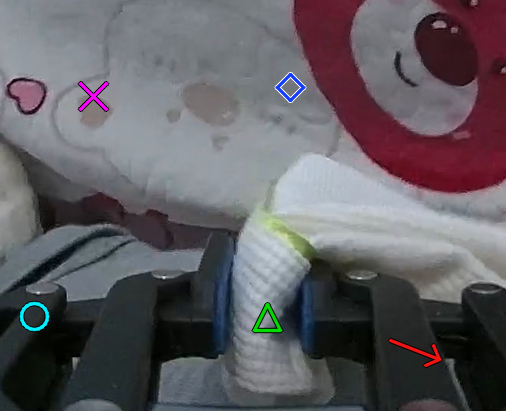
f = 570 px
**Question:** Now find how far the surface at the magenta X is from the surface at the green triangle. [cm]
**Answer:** Around 36.4 cm, point to point.

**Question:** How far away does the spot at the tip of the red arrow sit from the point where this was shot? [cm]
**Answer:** That's 7.5 cm.

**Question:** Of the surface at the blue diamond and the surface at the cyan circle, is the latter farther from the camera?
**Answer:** Nope

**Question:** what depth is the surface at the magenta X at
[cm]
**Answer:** It's about 44.0 cm away.

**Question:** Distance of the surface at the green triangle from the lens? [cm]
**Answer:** Maybe 11.9 cm.

